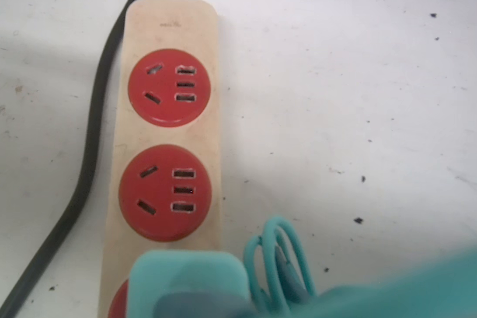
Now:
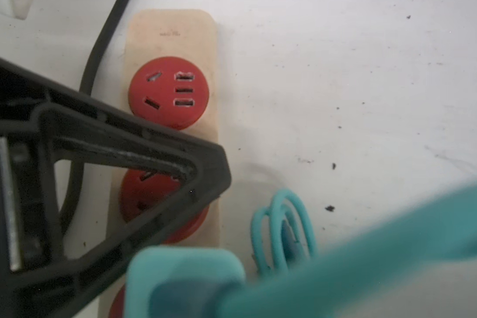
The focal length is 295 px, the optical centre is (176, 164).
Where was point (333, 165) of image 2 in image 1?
[362, 178]
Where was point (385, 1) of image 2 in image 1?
[416, 19]
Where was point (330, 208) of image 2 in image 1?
[359, 220]
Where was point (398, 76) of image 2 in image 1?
[425, 96]
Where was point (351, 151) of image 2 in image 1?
[379, 166]
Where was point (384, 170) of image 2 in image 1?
[410, 187]
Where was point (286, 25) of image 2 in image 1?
[320, 30]
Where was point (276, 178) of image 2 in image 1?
[306, 186]
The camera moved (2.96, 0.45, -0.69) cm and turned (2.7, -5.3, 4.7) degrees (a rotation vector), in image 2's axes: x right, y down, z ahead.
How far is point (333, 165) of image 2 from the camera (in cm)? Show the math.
In image 1: (362, 178)
Lens distortion: small
Without the rotation = (362, 178) rotated by (-2.7, 5.3, -4.7) degrees = (404, 176)
Parallax in x = 404 − 333 = 71 px
Pixels from centre = 404 − 176 = 228 px
Depth = (focal length × move right − pixels from centre × move ahead) ÷ parallax = (295 × 2.96 − 228 × (-0.69)) ÷ 71 = (873.2 − (-157.32)) ÷ 71 = 1030.52 ÷ 71 = 14.5 cm
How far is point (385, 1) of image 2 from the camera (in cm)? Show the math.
In image 1: (416, 19)
Lens distortion: small, but non-square pixels can throw off triangulation
Depth ≈ 17.4 cm
